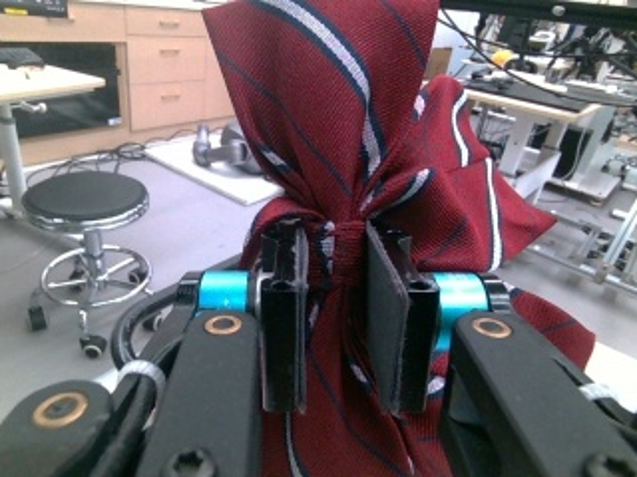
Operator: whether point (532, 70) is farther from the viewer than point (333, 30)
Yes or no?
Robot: Yes
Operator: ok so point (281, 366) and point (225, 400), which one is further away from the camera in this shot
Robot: Point (281, 366)
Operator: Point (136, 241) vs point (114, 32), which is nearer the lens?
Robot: Point (136, 241)
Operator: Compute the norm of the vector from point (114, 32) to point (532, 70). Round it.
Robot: 7 feet
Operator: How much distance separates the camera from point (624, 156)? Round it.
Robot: 12 feet
